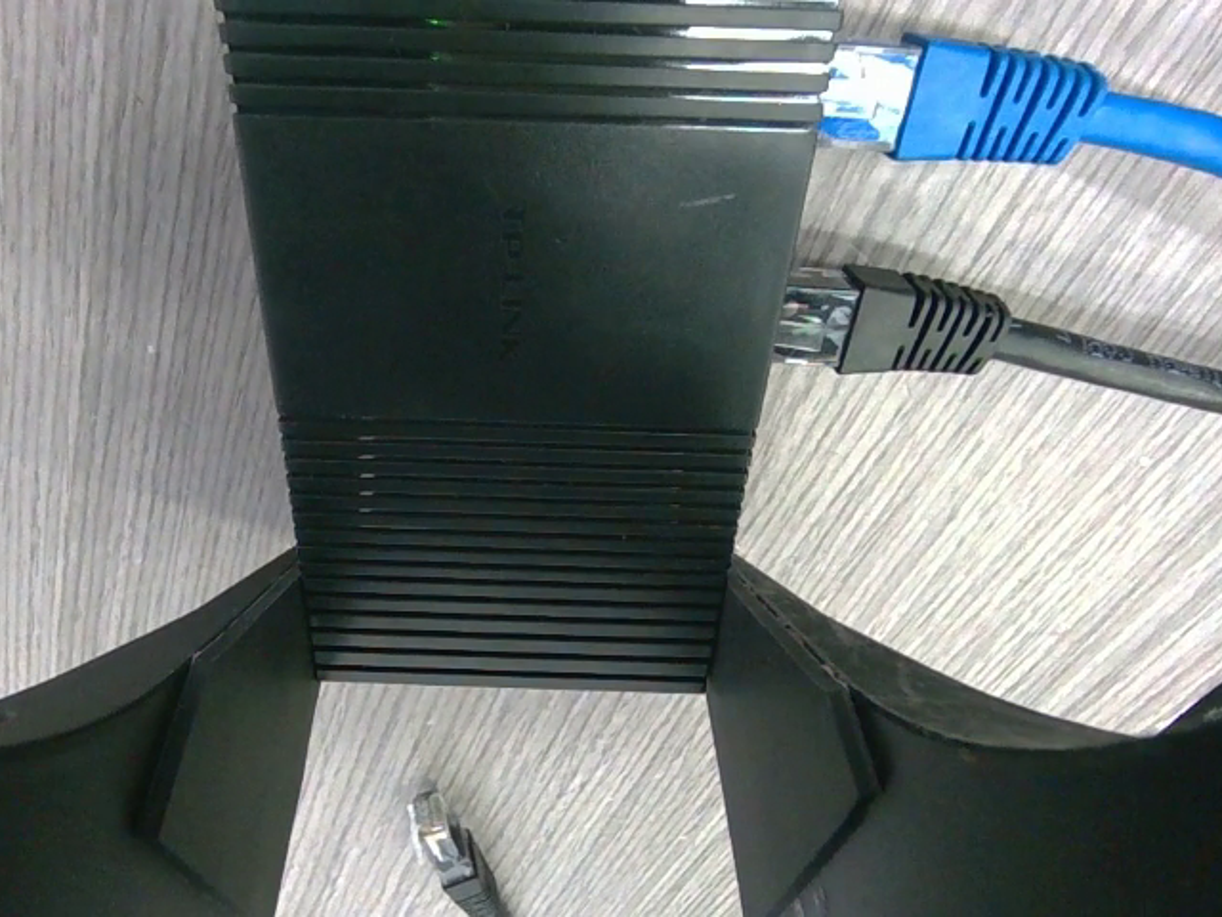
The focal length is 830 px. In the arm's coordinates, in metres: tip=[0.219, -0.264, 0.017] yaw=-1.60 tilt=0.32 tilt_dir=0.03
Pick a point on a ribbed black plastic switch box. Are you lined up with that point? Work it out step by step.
Ribbed black plastic switch box: at (526, 161)
Where the gripper would land: (505, 561)
Offset right in the image ≈ 0.003 m
Offset up in the image ≈ 0.075 m
Image right, in the arm's axes = (cos(yaw), sin(yaw)) = (cos(-1.60), sin(-1.60)) = (-0.029, -1.000)
Image up, in the arm's axes = (-sin(yaw), cos(yaw)) = (1.000, -0.029)
Move = offset right * image right + offset up * image up = 0.003 * (-0.029, -1.000) + 0.075 * (1.000, -0.029) = (0.075, -0.005) m
New position = tip + move = (0.219, -0.264) + (0.075, -0.005) = (0.294, -0.269) m
Distance to move = sqrt(0.075^2 + (-0.005)^2) = 0.075 m
Lined up (within 0.02 m)? 0.075 >= 0.02, so no
